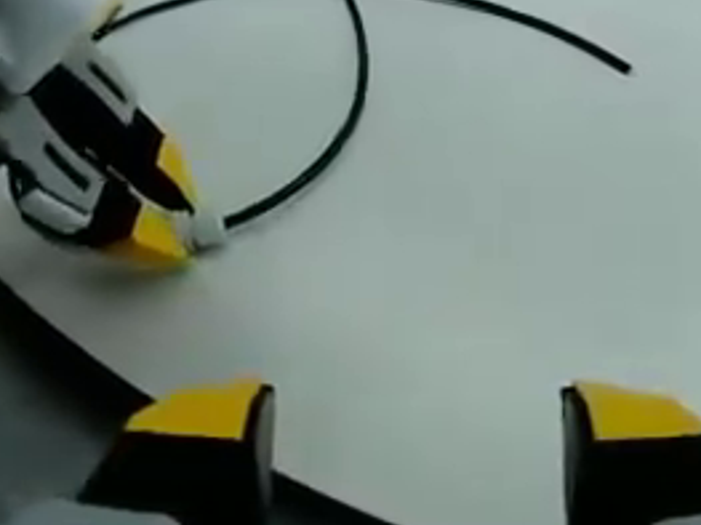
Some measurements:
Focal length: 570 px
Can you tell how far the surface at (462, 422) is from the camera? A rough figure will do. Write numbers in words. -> nine inches
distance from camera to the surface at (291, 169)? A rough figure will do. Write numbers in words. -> twelve inches
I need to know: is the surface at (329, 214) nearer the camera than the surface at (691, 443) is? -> no
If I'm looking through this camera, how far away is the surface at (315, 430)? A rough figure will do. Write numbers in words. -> nine inches
